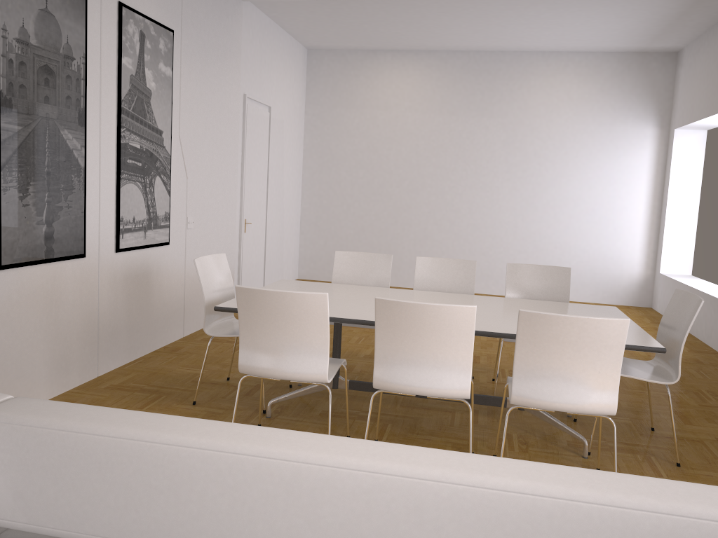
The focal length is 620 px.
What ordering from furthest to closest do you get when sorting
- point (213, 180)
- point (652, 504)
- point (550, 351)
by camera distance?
point (213, 180) → point (550, 351) → point (652, 504)

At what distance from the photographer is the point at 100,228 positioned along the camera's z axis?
435cm

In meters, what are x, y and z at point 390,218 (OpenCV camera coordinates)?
(0.47, -0.57, 9.36)

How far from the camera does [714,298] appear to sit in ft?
21.1

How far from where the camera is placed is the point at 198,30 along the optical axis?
5.57 m

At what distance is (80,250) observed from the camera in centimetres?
412

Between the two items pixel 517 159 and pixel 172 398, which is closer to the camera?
pixel 172 398

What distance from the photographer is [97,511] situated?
1.38 m

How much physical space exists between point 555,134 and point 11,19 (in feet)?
23.4

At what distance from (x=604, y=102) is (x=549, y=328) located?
6.83m

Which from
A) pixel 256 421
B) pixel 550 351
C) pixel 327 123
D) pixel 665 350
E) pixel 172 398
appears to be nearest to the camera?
pixel 550 351

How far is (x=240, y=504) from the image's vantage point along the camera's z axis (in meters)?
1.32

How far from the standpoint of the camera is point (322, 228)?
31.4ft

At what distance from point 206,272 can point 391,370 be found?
1.65 metres

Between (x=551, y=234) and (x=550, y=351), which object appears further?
(x=551, y=234)

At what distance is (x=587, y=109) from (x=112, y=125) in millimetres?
6621

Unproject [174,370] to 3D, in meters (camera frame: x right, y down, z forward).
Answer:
(-1.40, 0.86, 4.70)

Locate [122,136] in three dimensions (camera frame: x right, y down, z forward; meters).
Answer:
(-1.71, -0.86, 4.50)

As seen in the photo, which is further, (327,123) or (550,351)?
(327,123)

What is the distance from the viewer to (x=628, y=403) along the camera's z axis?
4.46m

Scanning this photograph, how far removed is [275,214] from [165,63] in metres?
3.62

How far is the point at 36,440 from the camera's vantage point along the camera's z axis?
143cm

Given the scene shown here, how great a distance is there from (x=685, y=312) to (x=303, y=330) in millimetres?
2231
